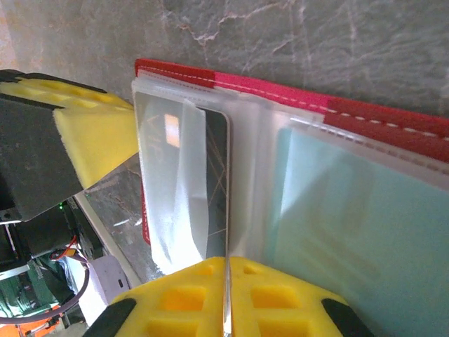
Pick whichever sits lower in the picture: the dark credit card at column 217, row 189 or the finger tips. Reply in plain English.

The finger tips are lower in the picture.

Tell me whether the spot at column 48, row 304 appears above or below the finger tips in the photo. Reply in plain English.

In the photo, the spot at column 48, row 304 is below the finger tips.

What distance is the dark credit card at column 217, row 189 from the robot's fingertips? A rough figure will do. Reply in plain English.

Estimated at 0.03 m.

